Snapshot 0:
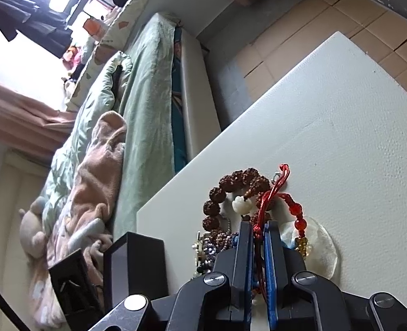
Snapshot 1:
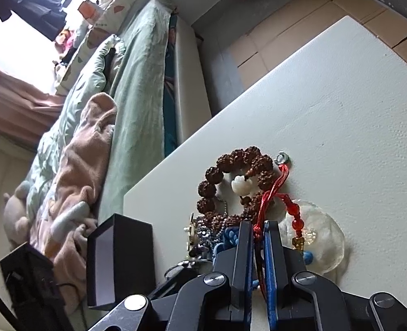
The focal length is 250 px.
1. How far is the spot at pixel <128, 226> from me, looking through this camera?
31.4 cm
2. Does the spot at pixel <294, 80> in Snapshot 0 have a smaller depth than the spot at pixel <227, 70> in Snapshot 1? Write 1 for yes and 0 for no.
1
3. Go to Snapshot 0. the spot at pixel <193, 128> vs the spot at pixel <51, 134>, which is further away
the spot at pixel <51, 134>
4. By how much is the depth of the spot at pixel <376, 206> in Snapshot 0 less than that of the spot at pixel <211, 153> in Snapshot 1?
15.1 cm
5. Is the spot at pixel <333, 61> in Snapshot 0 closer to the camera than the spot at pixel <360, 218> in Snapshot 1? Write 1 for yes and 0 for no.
0
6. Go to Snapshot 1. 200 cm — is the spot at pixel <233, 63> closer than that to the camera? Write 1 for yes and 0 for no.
1
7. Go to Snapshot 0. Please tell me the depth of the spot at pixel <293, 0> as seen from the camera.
107.8 cm
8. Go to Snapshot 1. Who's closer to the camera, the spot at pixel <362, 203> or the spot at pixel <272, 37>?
the spot at pixel <362, 203>
